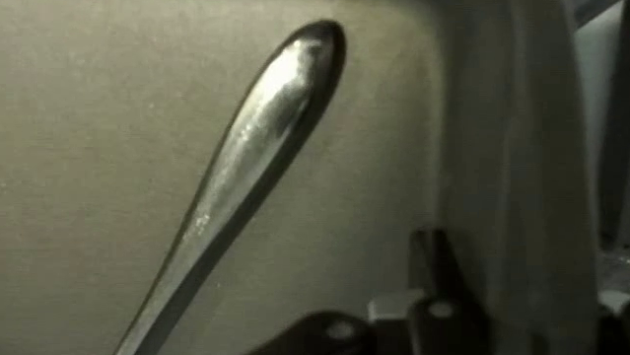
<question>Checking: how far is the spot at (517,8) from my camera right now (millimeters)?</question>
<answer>104 millimeters</answer>
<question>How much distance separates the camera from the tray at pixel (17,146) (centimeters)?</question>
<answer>18.4 centimeters</answer>
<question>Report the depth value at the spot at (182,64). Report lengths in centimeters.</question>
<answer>16.5 centimeters</answer>
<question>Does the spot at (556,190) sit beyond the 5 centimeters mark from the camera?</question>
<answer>yes</answer>
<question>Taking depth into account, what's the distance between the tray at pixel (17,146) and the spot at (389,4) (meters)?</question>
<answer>0.101 meters</answer>
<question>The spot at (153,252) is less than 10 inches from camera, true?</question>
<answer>yes</answer>
